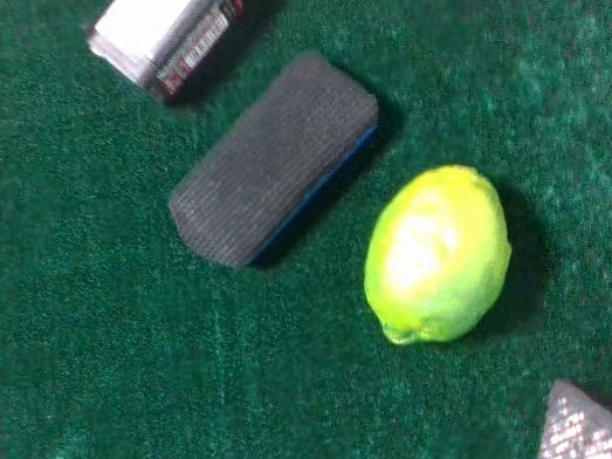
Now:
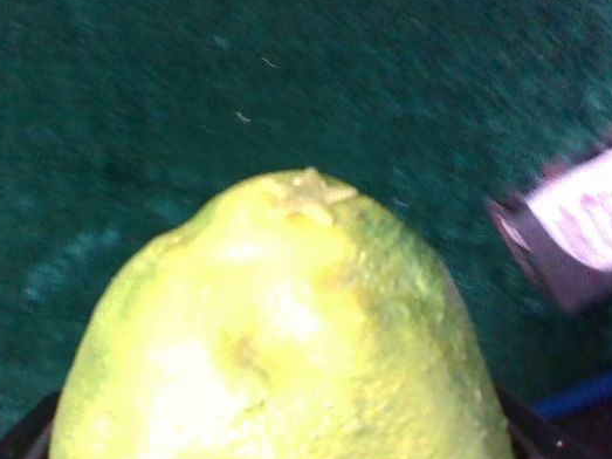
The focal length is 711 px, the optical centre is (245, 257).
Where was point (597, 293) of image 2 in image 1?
[154, 78]
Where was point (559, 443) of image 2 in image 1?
on the gripper
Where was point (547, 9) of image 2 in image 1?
out of view
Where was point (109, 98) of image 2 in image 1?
out of view
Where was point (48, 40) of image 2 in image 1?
out of view
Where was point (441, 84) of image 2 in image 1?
[56, 10]
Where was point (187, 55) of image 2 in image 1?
out of view
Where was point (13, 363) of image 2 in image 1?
out of view
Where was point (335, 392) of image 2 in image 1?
out of view
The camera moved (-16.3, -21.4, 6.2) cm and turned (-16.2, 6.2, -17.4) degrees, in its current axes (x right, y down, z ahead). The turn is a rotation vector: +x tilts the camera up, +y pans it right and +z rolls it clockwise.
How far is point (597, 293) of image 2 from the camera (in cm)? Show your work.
In image 1: (154, 78)
Lens distortion: small
With the camera's turn undone = (154, 78) rotated by (16.2, -6.2, 17.4) degrees = (158, -197)
Parallax in y = -197 − 293 = -490 px
Pixels from centre = -197 − 257 = -454 px
Depth = (focal length × move down − pixels from centre × move ahead) / parallax = (711 × (-21.4) − (-454) × 6.2) / (-490) = (-15215.4 − (-2814.8)) / (-490) = -12400.6 / (-490) = 25.3 cm
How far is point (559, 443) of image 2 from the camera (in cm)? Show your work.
In image 1: it moves with the camera, so can't triangulate
Depth ≈ 8.5 cm
